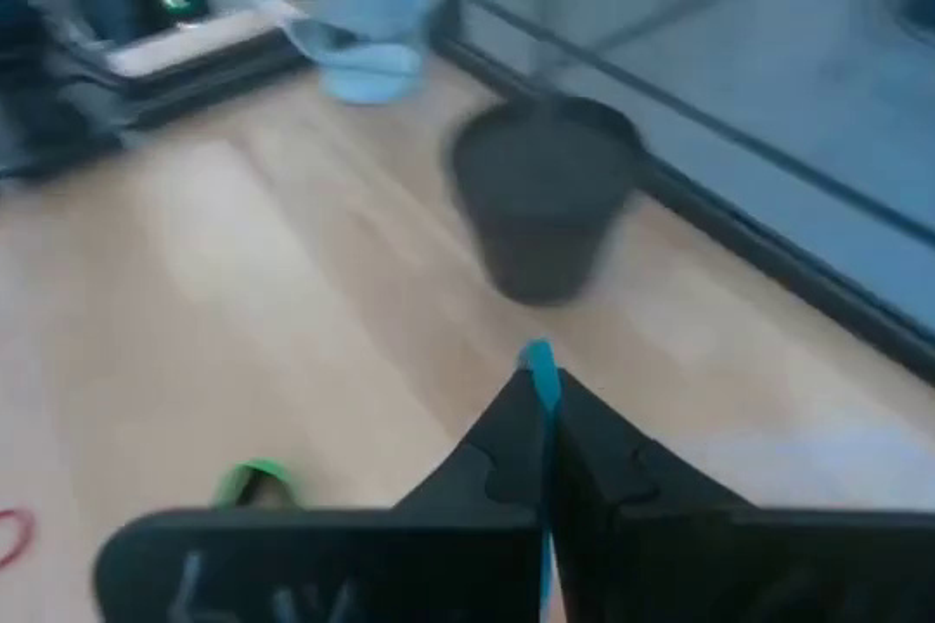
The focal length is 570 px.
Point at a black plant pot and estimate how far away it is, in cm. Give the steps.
Position in the image: (544, 158)
Edges: (489, 274), (576, 97)
Size in the image = √((576 − 489)² + (274 − 97)²) = 197 px
Real size ≈ 13.0 cm
Distance from the camera = focal length × real size ÷ size in the image = 570 × 13.0 ÷ 197 = 37.6 cm
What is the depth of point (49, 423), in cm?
34.7
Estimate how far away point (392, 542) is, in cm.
3.4
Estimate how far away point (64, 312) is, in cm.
40.5
